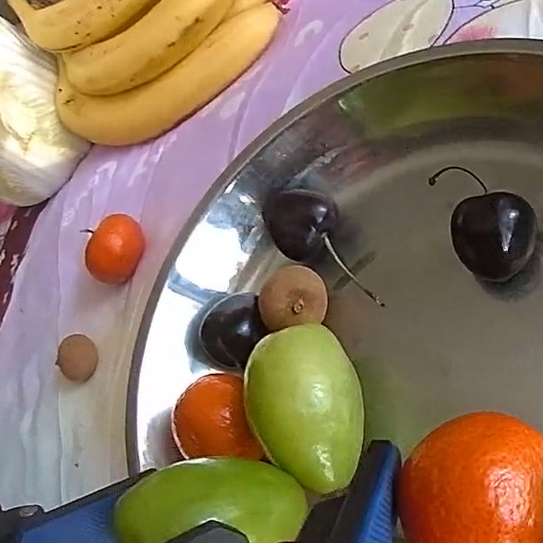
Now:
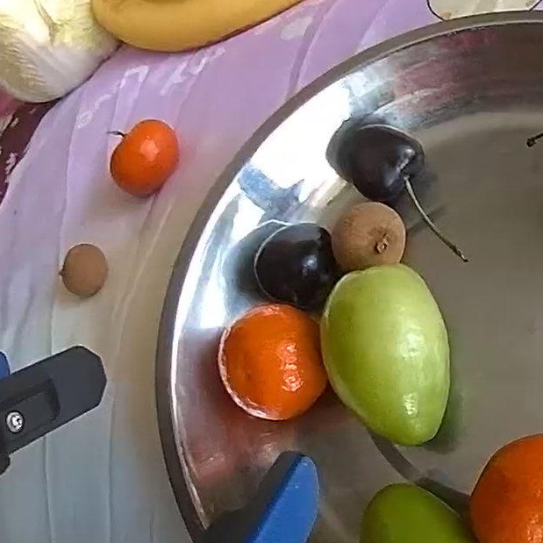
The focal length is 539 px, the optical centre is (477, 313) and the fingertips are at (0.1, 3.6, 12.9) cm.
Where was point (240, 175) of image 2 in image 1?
[180, 258]
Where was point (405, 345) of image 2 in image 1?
[307, 399]
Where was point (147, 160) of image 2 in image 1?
[114, 252]
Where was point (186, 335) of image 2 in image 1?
[149, 408]
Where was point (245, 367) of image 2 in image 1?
[192, 433]
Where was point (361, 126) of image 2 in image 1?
[280, 194]
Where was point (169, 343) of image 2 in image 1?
[135, 416]
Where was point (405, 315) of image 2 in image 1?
[308, 370]
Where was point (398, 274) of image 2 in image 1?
[306, 331]
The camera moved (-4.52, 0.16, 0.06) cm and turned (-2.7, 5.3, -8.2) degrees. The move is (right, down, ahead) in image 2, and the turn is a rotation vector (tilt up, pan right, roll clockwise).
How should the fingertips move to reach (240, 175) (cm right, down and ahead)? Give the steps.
In image 1: (180, 258)
Lens distortion: too large to triangulate
Estimated depth ~ 17.8 cm
Right of the camera ~ -8.6 cm
Down from the camera ~ -5.0 cm
Offset = (right, down, depth) - fingertips = (-8.6, -5.0, 17.8) - (0.1, 3.6, 12.9) = (-8.7, -8.6, 4.9) cm
Between the fingers? no
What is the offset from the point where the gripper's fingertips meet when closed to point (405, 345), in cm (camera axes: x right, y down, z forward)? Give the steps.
In image 1: (307, 399)
Lens distortion: small
Without the rotation = (307, 399) rotated by (2.7, -5.3, 8.2) degrees = (242, 346)
Shift in x = 242 - 405 = -163 px
Pixels from centre = 242 - 477 = -235 px
Depth = (focal length * move right - pixels from centre * move ahead) / shift = (539 * (-4.52) - (-235) * 0.06) / (-163) = (-2436.28 - (-14.1)) / (-163) = -2422.18 / (-163) = 14.9 cm
Right of the camera = (x - centre x) * depth / focal length = (405 - 477) * 14.9 / 539 = -2.0 cm
Down from the camera = (y - centre y) * depth / focal length = (345 - 313) * 14.9 / 539 = 0.9 cm
Offset = (right, down, depth) - fingertips = (-2.0, 0.9, 14.9) - (0.1, 3.6, 12.9) = (-2.1, -2.7, 2.0) cm
Between the fingers? no
